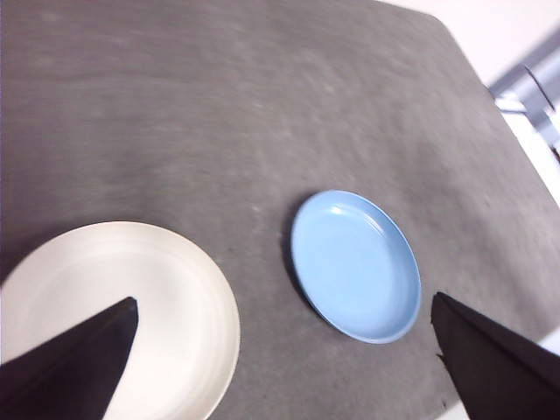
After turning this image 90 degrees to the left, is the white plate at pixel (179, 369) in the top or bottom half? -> Bottom.
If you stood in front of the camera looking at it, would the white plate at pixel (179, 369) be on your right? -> Yes.
